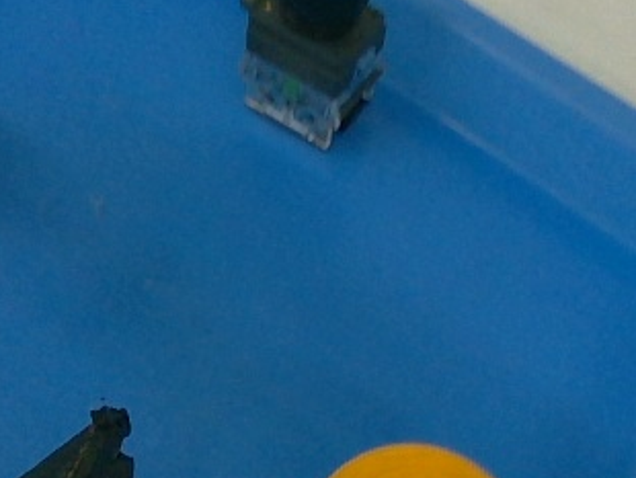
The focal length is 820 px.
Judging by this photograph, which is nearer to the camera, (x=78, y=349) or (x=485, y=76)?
(x=78, y=349)

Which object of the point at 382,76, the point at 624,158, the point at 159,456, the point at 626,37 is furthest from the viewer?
the point at 626,37

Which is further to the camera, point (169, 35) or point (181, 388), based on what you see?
point (169, 35)

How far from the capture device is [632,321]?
24.5cm

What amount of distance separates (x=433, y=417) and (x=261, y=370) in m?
0.049

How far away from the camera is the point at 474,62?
0.865 feet

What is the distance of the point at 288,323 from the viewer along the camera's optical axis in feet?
0.764

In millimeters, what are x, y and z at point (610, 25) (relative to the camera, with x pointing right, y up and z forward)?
(118, 86, 322)

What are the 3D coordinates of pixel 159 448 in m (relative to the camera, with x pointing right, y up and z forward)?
(-0.040, -0.054, 0.210)

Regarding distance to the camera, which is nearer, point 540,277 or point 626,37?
point 540,277

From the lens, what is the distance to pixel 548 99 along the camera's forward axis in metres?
0.255

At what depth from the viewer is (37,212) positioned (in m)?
0.244

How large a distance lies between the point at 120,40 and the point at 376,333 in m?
0.137

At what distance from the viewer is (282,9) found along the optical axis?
23.5 centimetres

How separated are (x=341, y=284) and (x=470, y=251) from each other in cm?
4.3

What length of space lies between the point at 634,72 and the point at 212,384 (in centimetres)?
20.2

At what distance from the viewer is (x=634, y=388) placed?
0.762 ft

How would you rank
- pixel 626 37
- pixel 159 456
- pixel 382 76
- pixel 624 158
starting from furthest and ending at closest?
pixel 626 37 > pixel 382 76 > pixel 624 158 > pixel 159 456

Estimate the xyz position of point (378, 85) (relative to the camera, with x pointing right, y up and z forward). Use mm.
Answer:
(21, 53, 284)

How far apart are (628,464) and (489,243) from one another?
7.9cm

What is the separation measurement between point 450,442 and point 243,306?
6.9 centimetres

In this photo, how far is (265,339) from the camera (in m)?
0.229

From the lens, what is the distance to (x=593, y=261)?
0.837 feet
